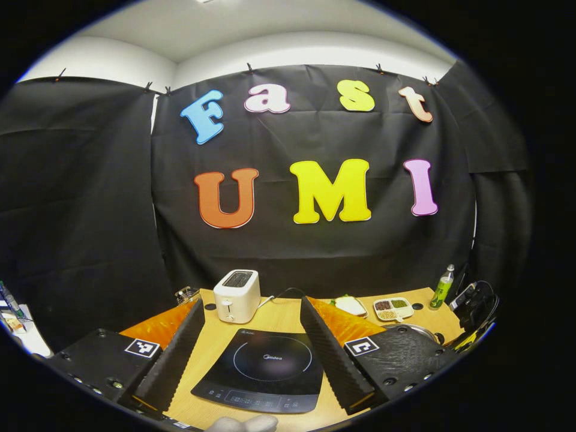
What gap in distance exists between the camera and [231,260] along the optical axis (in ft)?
2.67

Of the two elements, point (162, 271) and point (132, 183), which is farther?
point (162, 271)

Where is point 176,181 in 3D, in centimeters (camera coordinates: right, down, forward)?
(-53.1, -19.5, 80.0)

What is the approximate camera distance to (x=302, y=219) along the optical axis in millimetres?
801

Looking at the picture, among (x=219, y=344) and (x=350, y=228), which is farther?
(x=350, y=228)

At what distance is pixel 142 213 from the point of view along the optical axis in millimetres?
710

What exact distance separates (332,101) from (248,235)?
0.83m

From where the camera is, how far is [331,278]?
2.612 ft

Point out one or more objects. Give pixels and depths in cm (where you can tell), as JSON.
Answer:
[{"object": "cooktop", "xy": [263, 366]}, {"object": "toaster", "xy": [236, 294], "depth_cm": 51.8}]

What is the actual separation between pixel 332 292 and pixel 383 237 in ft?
1.18

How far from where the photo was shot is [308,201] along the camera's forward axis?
79.3cm

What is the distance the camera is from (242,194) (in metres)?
0.80

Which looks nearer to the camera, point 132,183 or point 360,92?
point 132,183

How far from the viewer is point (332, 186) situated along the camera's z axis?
781mm

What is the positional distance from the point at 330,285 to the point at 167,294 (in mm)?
821

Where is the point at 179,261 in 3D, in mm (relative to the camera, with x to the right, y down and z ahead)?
(-532, 260, 820)

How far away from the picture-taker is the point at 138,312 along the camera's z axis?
23.81 inches

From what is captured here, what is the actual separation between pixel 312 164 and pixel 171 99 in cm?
94.7
